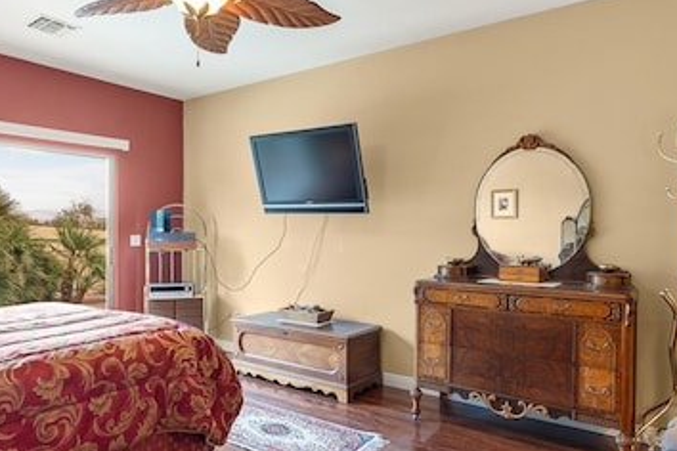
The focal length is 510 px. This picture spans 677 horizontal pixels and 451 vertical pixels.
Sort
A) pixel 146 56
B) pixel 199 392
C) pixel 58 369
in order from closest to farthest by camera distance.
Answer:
1. pixel 58 369
2. pixel 199 392
3. pixel 146 56

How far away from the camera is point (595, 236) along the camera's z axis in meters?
3.32

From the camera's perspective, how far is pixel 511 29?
3.60m

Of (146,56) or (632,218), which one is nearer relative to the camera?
(632,218)

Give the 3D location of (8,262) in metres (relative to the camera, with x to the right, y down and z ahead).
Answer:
(-2.73, 0.31, 3.96)

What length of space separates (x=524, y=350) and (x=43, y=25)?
3827 millimetres

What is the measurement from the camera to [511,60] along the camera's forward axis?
3.60 meters

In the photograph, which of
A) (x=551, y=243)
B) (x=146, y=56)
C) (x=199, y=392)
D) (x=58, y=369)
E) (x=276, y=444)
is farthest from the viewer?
(x=146, y=56)

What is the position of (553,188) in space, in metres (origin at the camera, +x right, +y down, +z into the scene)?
(1.38, -0.23, 3.43)

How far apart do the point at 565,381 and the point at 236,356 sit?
2548mm

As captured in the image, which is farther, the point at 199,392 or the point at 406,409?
the point at 406,409

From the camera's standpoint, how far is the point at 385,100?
4.13m

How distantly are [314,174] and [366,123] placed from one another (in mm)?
610

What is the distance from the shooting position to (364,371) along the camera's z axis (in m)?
3.87

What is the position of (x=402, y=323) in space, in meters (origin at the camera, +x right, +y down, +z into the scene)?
(0.49, 0.78, 4.01)

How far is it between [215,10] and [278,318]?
261 centimetres

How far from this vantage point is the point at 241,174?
495 cm

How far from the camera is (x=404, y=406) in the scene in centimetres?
363

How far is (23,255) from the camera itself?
408 cm

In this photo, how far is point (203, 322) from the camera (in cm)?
478

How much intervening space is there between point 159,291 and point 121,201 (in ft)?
3.24

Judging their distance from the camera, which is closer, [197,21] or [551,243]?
[197,21]

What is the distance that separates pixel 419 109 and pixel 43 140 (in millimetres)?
3114
